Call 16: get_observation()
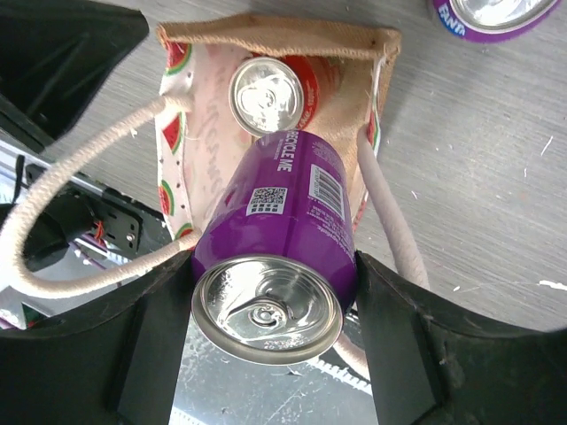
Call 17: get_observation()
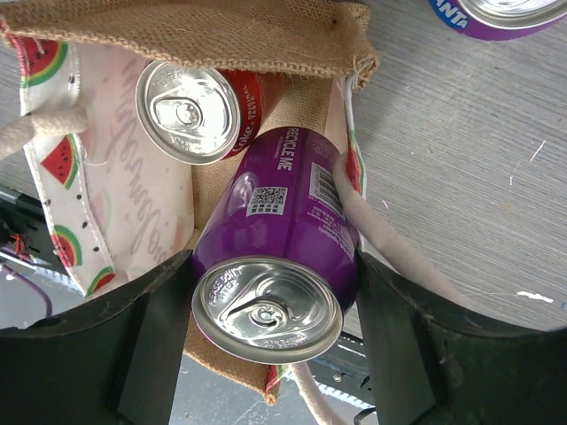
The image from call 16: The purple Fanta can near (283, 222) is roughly six centimetres across.
